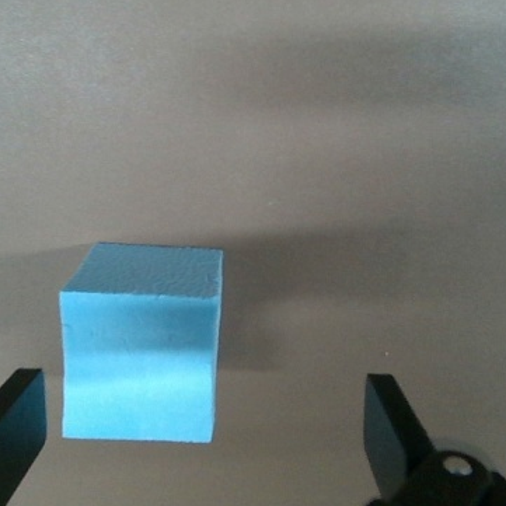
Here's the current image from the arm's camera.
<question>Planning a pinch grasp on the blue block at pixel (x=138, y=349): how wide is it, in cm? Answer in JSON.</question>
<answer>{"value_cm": 5.6}</answer>
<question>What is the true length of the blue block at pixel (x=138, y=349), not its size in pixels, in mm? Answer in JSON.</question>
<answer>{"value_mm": 80}</answer>
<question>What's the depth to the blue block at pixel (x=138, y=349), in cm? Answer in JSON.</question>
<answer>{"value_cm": 19.7}</answer>
